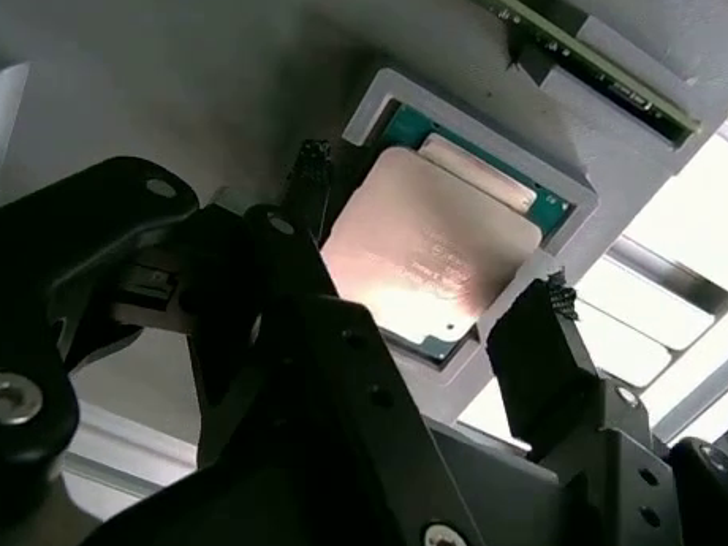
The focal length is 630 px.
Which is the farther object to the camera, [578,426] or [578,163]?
[578,163]

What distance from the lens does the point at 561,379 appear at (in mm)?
122

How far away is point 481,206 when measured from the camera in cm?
13.9

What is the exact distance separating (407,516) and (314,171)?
0.291 ft

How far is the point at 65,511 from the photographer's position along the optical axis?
6.3 cm

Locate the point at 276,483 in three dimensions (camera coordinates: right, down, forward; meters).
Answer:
(-0.010, 0.023, 0.069)

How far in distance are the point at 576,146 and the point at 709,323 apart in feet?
0.25

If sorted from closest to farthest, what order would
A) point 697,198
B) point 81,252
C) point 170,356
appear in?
point 81,252 → point 697,198 → point 170,356

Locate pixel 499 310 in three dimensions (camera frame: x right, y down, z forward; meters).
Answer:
(0.035, 0.010, 0.163)

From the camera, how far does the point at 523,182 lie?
0.14 metres

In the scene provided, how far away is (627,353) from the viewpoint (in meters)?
0.19

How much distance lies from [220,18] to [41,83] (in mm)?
44

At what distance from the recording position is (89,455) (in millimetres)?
215

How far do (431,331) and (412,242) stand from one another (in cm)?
2.6

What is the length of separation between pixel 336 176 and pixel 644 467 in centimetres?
8.9

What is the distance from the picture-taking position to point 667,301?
17.6 centimetres

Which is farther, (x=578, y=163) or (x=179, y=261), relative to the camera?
(x=578, y=163)

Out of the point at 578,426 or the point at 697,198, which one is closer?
the point at 578,426

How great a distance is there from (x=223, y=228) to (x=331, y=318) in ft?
0.10

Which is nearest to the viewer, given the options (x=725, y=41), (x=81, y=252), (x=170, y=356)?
(x=81, y=252)

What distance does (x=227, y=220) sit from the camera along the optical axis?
0.11 m

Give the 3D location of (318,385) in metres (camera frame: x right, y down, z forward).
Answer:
(-0.006, 0.014, 0.079)

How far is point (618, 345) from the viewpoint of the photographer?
0.608 feet
